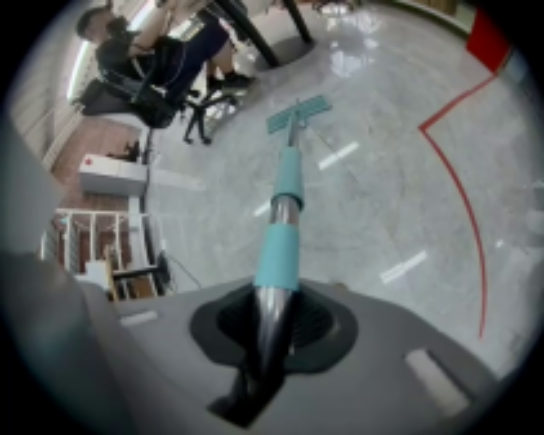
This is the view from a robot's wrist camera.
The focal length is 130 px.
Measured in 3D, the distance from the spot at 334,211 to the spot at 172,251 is 150.2 cm.
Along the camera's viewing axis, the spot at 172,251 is 109.7 cm out.
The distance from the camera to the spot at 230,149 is 70.6 cm.
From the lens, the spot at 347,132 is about 41.4 cm away.
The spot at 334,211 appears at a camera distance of 44.5 cm.
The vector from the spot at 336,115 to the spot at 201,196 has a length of 93.2 cm.
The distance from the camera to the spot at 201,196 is 83.3 cm.
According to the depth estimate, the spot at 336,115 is 42.9 cm from the camera.
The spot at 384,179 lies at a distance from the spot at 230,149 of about 79.5 cm.
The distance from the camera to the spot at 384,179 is 36.0 cm.
